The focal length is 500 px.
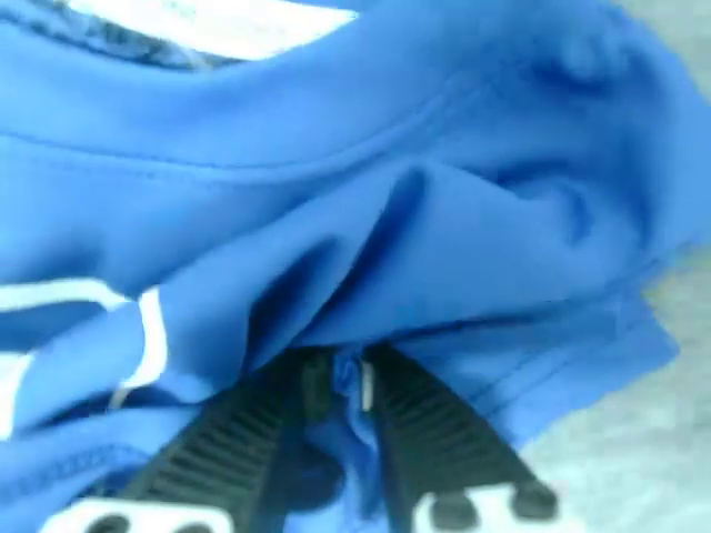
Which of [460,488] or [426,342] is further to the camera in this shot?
[426,342]

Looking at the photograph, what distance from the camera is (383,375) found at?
11.0 centimetres

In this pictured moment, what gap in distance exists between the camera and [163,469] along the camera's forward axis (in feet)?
0.28

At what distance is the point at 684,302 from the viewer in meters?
0.11

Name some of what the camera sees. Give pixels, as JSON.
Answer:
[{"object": "blue shirt", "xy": [468, 212]}]

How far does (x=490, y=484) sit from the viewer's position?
8.2 centimetres

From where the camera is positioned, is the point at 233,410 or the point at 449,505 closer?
the point at 449,505

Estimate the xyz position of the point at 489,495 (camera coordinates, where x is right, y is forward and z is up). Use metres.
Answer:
(0.021, 0.077, -0.035)

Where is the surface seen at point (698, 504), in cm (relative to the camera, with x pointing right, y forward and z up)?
(9.1, 13.1, -6.3)

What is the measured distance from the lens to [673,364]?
11.9 centimetres

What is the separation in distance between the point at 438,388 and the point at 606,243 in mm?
47

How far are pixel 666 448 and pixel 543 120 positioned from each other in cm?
8.9

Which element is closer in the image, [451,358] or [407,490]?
[407,490]

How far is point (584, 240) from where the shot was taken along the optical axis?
0.348 feet

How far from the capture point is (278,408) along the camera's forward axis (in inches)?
3.98

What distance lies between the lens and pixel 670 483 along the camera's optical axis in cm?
13.0

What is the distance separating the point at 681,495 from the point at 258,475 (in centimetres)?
11.4
